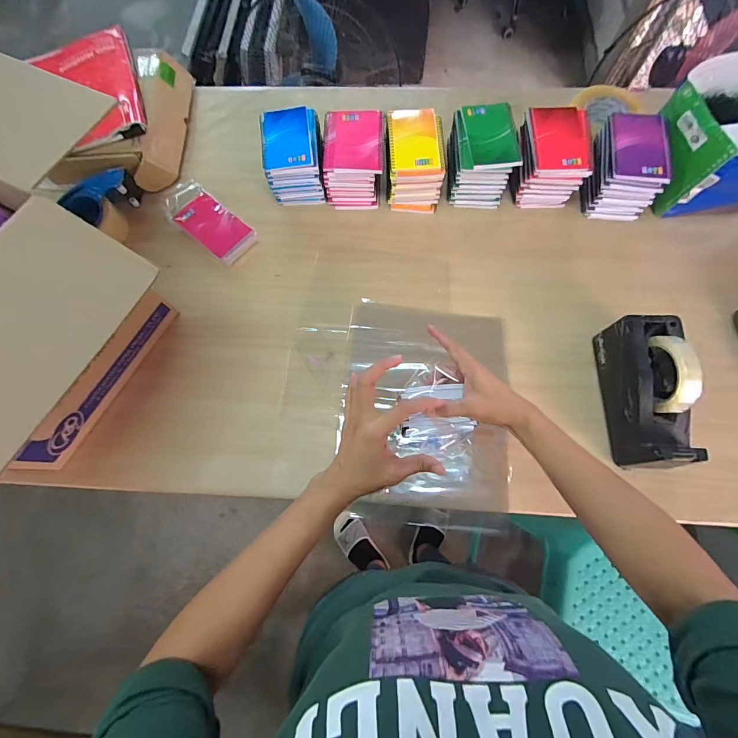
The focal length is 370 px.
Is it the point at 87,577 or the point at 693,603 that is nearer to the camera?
the point at 693,603

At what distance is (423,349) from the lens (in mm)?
644

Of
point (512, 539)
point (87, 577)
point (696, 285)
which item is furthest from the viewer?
point (87, 577)

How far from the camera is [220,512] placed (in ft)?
5.020

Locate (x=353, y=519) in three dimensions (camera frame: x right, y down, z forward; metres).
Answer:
(-0.061, 0.555, 1.427)

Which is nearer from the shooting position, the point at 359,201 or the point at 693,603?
the point at 693,603

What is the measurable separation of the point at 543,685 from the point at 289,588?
1.285 meters

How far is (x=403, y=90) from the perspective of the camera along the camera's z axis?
81.0 centimetres

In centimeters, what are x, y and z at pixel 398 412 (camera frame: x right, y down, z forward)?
(3.2, 4.5, 40.7)

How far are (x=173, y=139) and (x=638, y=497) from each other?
3.329 feet

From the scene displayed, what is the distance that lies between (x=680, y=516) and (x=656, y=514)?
0.318 m

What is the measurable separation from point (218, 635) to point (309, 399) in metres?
0.338

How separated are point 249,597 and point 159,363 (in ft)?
1.463

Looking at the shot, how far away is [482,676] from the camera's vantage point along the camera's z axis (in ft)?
0.708

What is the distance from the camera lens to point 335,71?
984 mm

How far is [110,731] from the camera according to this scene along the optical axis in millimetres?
275

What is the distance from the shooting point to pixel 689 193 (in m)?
0.647

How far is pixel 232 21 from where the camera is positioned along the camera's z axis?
181.7 cm

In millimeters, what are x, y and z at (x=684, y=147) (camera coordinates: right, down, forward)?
(547, -387, 631)

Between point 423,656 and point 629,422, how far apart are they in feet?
1.567

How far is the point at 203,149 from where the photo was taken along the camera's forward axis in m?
0.792

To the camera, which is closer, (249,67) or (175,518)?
(175,518)

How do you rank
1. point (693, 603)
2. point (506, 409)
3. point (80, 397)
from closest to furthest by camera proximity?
1. point (693, 603)
2. point (506, 409)
3. point (80, 397)
